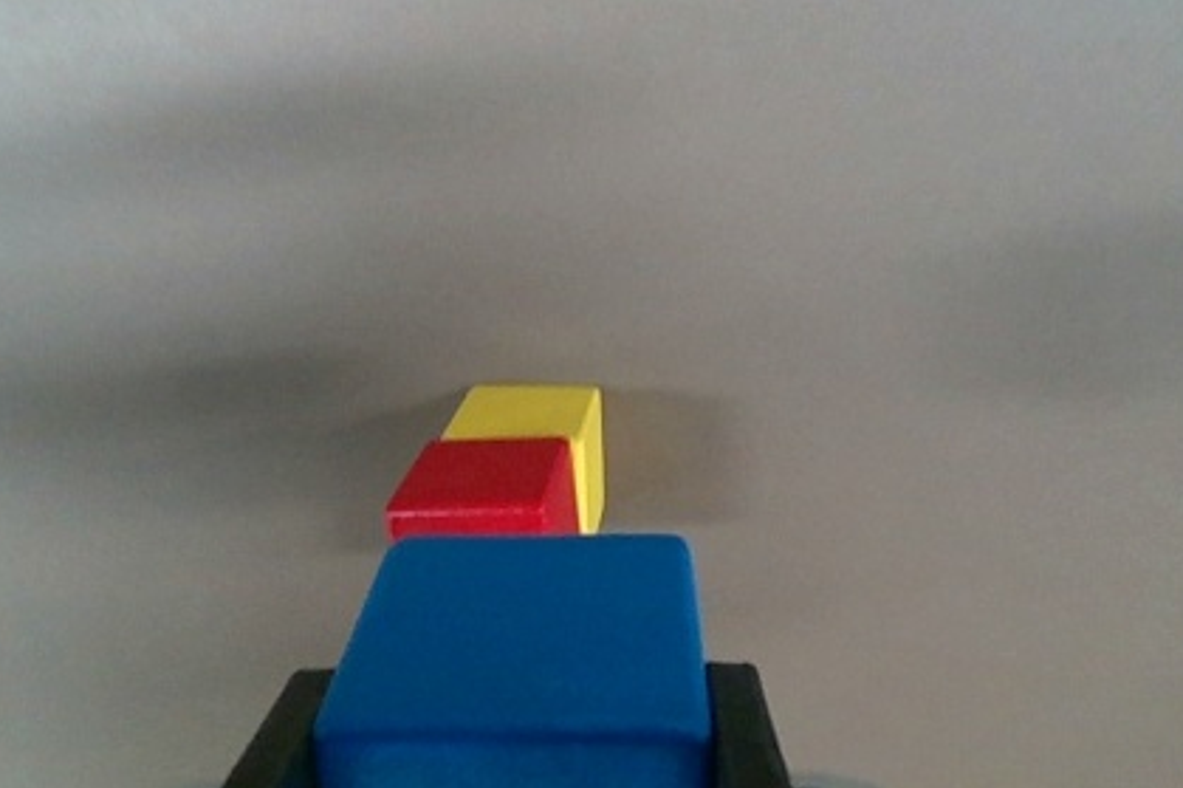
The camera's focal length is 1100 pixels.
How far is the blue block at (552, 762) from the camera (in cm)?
13.4
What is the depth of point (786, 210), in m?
0.376
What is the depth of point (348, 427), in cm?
42.4
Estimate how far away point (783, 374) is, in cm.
39.5
